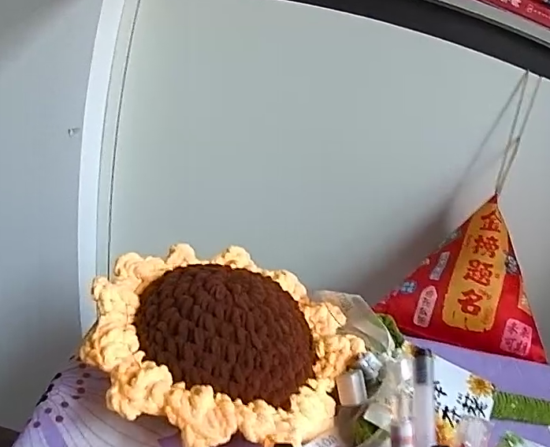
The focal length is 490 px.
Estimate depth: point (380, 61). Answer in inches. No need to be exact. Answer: 22 in
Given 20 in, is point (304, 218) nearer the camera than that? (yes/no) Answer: No
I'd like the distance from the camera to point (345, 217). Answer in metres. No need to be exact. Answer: 0.64 m
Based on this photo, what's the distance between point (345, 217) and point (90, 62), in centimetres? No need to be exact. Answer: 39 cm
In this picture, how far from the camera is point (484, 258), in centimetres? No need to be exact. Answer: 53 cm
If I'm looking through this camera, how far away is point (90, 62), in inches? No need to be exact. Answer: 21 in
